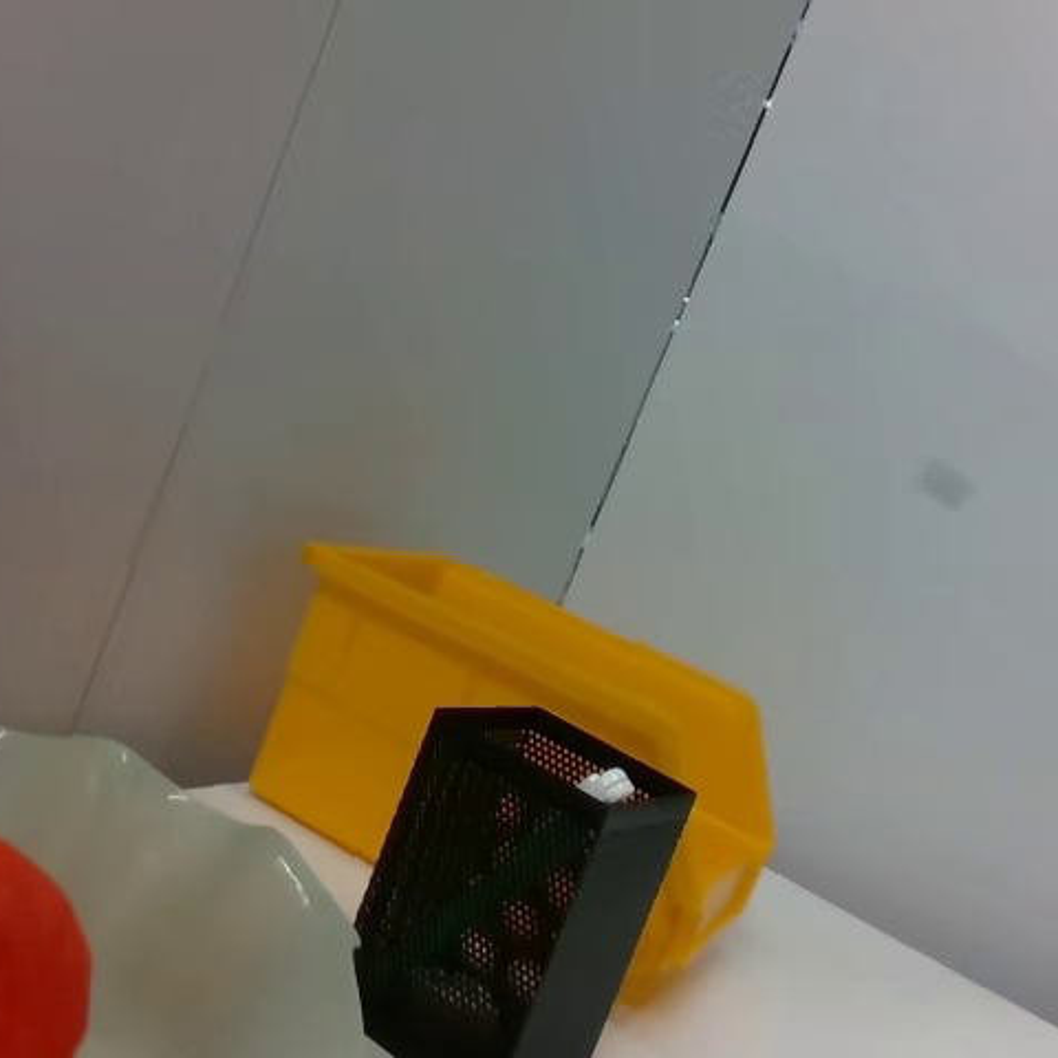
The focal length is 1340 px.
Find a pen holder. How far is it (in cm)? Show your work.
Location: (510, 918)
Endpoints: (382, 848), (634, 950)
Size in pixels = √((634 - 382)² + (950 - 848)²) = 272 px
Physical size ≈ 9.4 cm
Depth = focal length × physical size / size in pixels = 1340 × 9.4 / 272 = 46.3 cm
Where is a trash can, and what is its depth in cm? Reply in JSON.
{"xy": [519, 682], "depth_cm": 54.8}
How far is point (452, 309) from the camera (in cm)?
68.1
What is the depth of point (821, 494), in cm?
85.7
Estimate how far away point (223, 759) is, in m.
0.664
